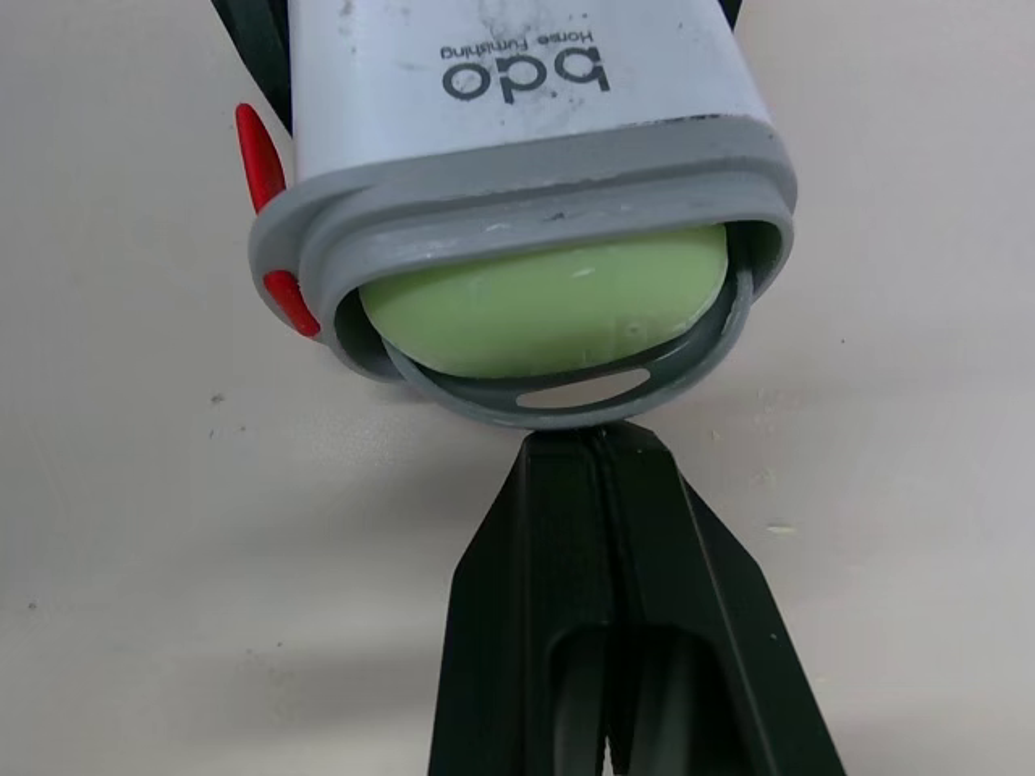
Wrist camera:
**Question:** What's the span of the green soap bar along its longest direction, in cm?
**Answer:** about 4.1cm

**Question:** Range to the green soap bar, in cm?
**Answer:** about 7.3cm

